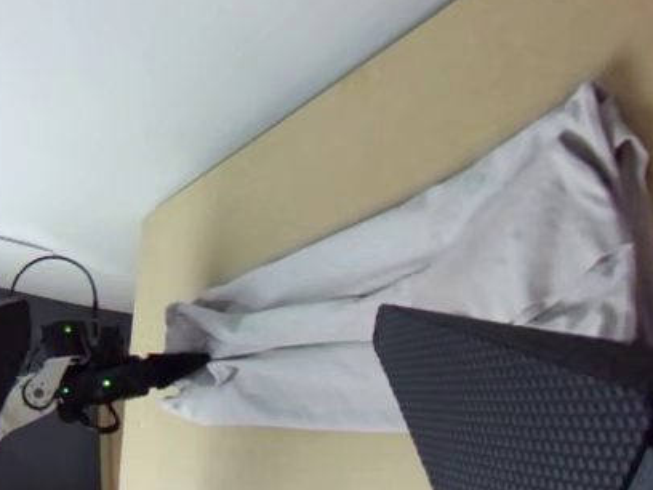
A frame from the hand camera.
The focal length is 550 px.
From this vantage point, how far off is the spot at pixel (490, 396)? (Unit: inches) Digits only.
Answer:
3.1
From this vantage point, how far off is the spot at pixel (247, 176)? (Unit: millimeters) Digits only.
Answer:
753
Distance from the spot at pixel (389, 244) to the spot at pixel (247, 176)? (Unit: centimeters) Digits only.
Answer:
30.6
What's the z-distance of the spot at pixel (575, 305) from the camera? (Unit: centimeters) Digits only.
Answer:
35.2
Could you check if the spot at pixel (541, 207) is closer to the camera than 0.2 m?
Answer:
no
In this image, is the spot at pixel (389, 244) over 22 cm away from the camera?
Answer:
yes
